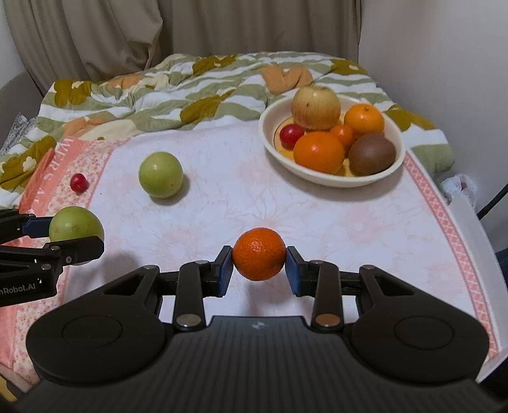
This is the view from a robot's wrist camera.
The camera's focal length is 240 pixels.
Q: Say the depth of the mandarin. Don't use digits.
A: Thirteen centimetres.
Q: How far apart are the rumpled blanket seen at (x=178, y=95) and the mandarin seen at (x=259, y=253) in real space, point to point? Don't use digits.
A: Eighty-eight centimetres.
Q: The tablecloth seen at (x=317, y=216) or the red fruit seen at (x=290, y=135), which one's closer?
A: The tablecloth.
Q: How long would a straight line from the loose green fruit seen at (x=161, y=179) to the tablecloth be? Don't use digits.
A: Eighteen centimetres.
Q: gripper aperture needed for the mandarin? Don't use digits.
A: Three centimetres.
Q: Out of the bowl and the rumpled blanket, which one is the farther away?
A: The rumpled blanket.
